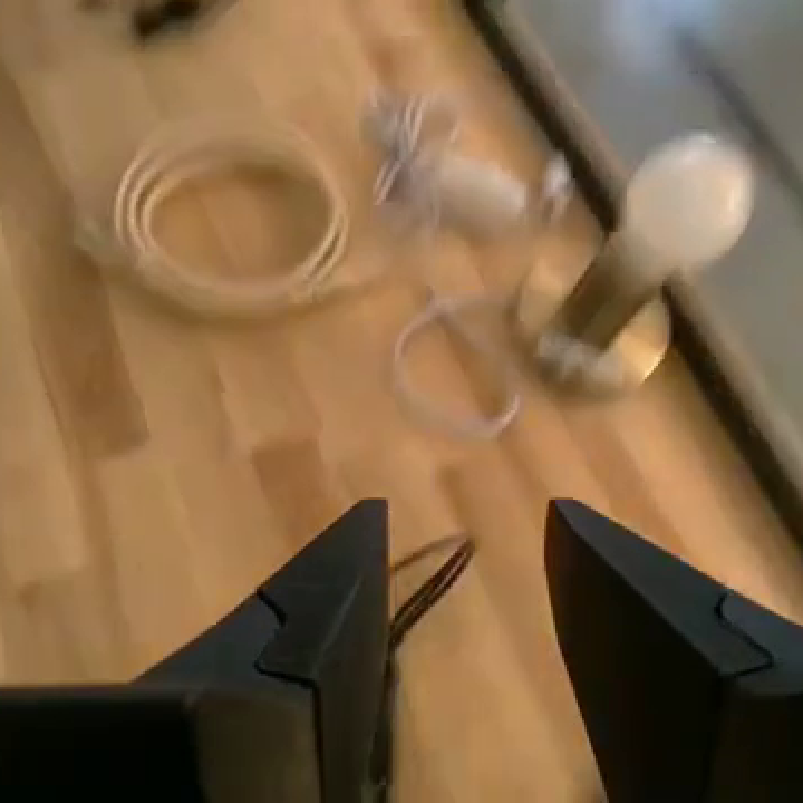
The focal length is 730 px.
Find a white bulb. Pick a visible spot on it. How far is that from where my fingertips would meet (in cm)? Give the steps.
Where the fingertips would meet: at (478, 526), depth ≈ 10.9 cm
White bulb: at (690, 188), depth ≈ 33.1 cm
Forward = object depth − fingertip depth = 33.1 − 10.9 = 22.2 cm
Right of the fingertips ≈ 11.9 cm
Down from the fingertips ≈ -11.7 cm
Distance = √(forward² + right² + down²) = √(22.2² + 11.9² + (-11.7)²) = 27.8 cm
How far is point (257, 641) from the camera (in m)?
0.064
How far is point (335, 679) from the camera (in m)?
0.066
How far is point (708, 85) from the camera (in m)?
2.003
